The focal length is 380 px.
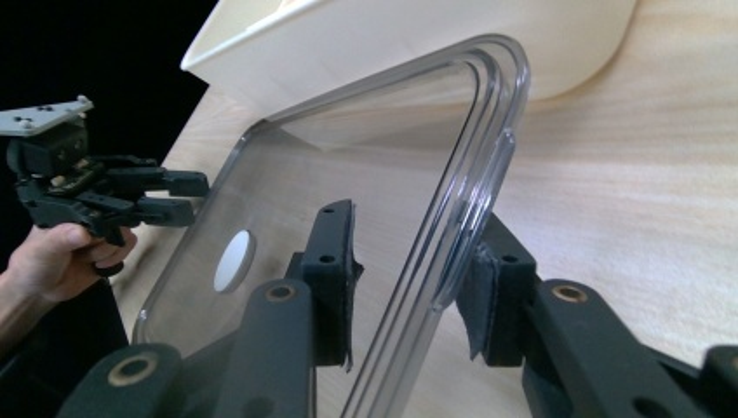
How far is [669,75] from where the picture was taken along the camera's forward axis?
0.389ft

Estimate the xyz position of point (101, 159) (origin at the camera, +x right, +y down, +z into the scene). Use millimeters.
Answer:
(-236, -45, 333)

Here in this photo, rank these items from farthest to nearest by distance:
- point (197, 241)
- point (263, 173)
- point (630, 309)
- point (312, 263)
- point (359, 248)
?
point (197, 241)
point (263, 173)
point (359, 248)
point (630, 309)
point (312, 263)

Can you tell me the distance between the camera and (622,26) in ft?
0.418

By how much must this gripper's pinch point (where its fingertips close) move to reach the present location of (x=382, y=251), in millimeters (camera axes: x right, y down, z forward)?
(-3, 10, 56)

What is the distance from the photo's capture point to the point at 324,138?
24.6 centimetres

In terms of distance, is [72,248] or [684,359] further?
[72,248]

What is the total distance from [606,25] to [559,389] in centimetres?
11.6

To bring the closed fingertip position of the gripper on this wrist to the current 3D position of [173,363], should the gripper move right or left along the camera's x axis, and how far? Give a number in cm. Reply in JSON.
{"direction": "left", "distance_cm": 3.8}

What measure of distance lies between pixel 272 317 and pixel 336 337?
0.020 metres

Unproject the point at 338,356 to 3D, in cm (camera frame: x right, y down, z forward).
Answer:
(-0.6, 3.1, 8.0)

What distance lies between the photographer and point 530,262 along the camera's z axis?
0.071 meters

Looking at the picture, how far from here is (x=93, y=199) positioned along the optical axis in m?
0.290

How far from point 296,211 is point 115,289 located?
31.3 cm

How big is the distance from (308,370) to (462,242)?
4.5 cm

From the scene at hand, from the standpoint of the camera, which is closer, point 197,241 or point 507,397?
point 507,397

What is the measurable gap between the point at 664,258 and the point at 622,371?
6.5 cm

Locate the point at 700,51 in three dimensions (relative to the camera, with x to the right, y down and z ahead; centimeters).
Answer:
(10.3, -4.9, 11.6)

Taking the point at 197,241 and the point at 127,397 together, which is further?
the point at 197,241

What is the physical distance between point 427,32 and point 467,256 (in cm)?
7.3

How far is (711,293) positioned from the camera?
0.296 ft

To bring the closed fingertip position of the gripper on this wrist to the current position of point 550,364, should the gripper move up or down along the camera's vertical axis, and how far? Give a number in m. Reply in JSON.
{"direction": "down", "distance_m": 0.018}

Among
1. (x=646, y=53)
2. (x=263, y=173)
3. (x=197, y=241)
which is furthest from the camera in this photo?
(x=197, y=241)

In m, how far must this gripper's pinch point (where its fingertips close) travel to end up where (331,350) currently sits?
0.043

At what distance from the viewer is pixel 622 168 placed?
0.380 feet

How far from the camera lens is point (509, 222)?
0.134m

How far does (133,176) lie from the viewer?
33.0cm
